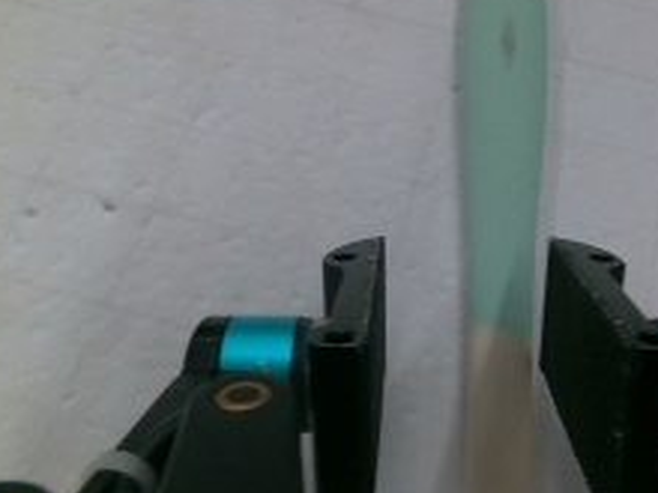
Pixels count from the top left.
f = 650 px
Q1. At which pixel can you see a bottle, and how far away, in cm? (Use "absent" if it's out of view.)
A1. absent

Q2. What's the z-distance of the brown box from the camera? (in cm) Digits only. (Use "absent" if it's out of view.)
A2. absent

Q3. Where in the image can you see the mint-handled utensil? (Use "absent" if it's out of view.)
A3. 503,177

